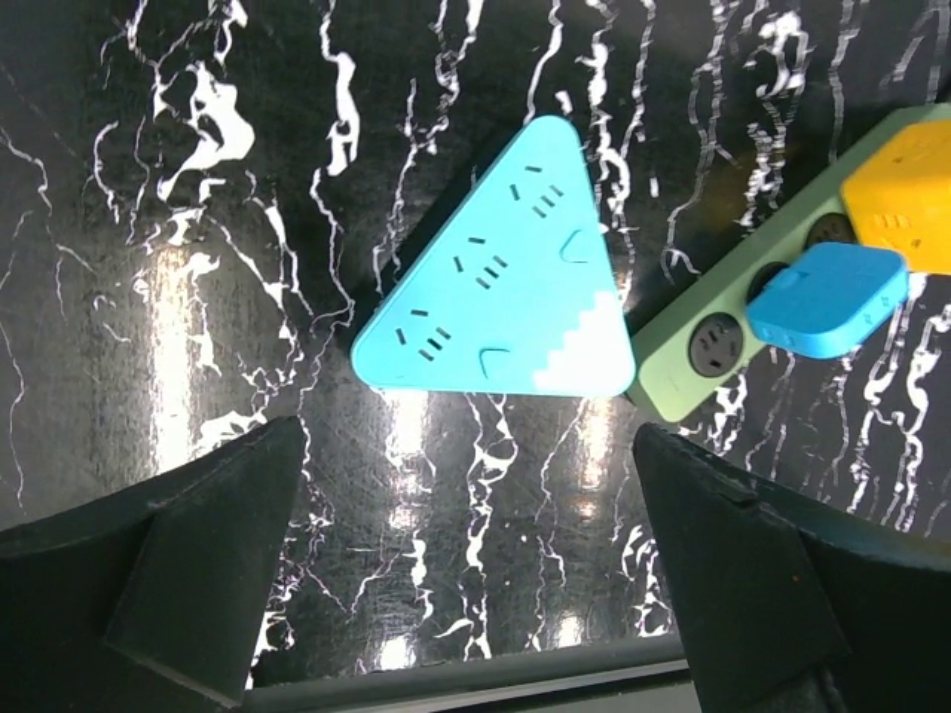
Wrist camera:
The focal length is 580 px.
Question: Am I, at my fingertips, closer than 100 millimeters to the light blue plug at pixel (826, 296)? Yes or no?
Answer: no

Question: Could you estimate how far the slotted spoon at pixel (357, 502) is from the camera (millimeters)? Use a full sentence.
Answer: I can't see the slotted spoon here.

